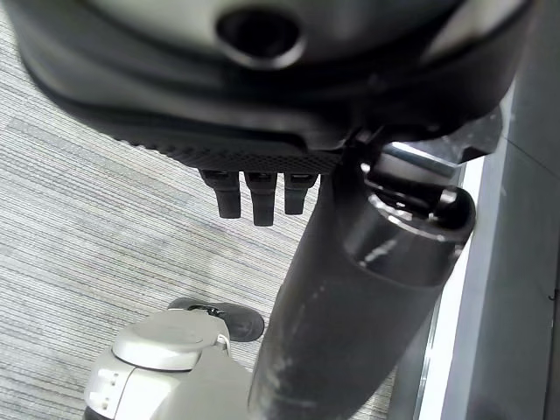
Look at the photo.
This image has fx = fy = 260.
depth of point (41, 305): 0.47 m.
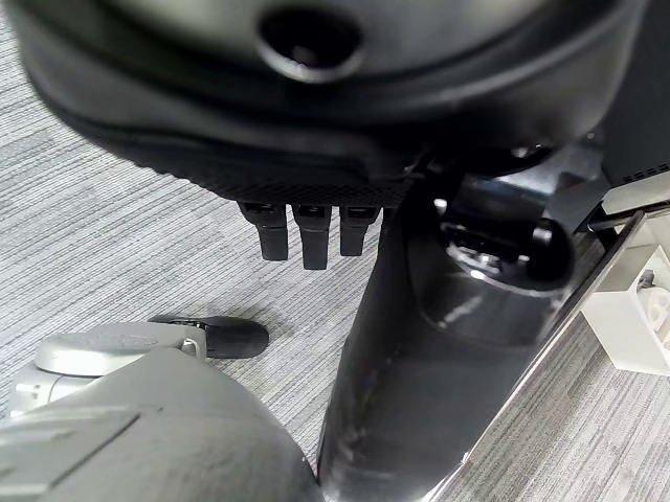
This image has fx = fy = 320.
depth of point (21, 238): 0.49 m.
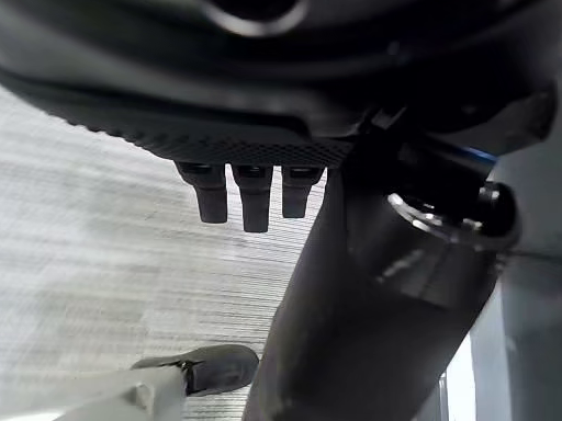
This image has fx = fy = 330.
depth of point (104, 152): 0.56 m.
